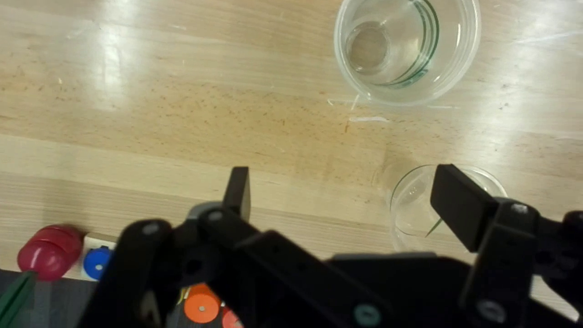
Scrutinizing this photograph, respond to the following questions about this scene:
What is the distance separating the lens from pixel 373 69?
1.104ft

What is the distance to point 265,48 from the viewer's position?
1.090 feet

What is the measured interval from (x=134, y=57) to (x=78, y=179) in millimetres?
150

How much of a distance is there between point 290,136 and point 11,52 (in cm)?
29.2

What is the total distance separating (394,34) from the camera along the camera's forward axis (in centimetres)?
32.8

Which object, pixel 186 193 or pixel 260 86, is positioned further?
pixel 186 193

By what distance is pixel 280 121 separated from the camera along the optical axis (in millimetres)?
351

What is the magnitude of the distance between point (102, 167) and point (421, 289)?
1.215 ft

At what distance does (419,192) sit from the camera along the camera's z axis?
1.218ft

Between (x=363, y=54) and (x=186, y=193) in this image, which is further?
(x=186, y=193)

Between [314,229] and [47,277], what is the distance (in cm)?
28.3

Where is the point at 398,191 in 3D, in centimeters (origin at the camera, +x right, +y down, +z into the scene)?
(11.6, 3.5, 37.1)

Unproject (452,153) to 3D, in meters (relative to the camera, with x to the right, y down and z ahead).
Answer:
(0.170, -0.008, 0.360)

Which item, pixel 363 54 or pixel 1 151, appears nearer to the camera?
pixel 363 54

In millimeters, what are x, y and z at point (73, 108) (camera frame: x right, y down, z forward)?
(-231, -55, 347)

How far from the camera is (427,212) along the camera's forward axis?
378 millimetres

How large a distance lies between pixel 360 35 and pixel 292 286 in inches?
11.89

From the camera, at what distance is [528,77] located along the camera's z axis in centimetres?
34.0

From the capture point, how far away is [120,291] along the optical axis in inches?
3.15

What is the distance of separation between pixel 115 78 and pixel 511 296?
371mm

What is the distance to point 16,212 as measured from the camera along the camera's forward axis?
377mm
